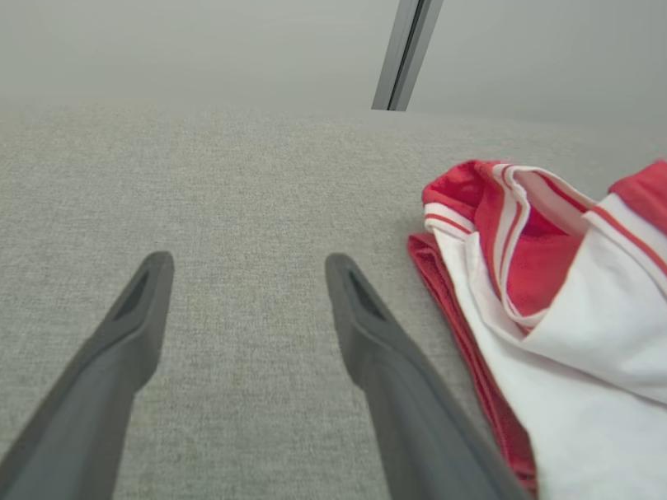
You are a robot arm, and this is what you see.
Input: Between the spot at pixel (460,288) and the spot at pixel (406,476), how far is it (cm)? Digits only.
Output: 12.9
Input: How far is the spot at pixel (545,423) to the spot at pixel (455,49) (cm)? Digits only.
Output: 67.7
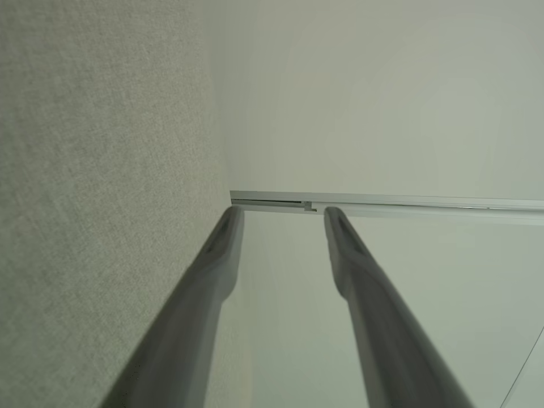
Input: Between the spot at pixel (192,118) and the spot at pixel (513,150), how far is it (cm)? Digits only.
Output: 74.4
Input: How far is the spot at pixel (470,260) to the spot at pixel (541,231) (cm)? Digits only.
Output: 20.3
